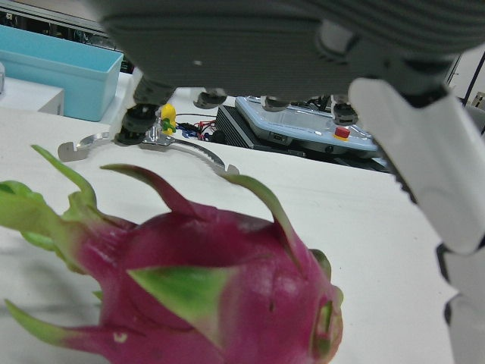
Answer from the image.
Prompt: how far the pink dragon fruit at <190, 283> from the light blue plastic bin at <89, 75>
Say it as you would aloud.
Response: Sixty-three centimetres

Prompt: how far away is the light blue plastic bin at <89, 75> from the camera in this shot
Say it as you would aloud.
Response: Sixty-five centimetres

